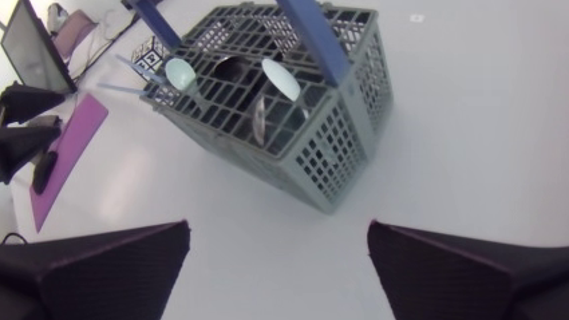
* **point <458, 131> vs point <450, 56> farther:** point <450, 56>
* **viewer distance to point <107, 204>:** 44 cm
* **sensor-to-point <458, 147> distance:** 25 cm
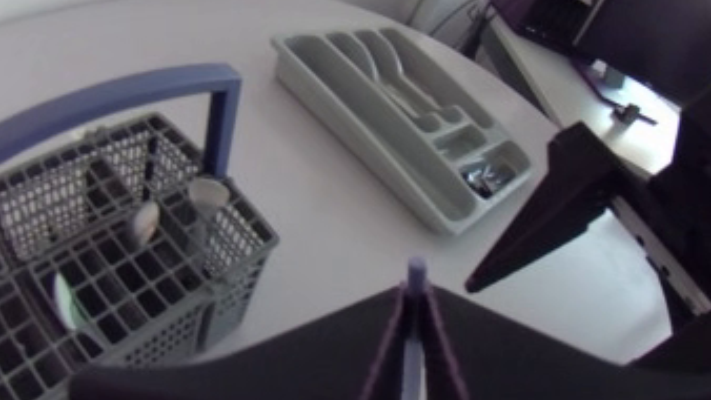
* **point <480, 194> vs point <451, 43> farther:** point <451, 43>
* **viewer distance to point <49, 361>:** 20 cm
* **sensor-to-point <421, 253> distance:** 53 cm
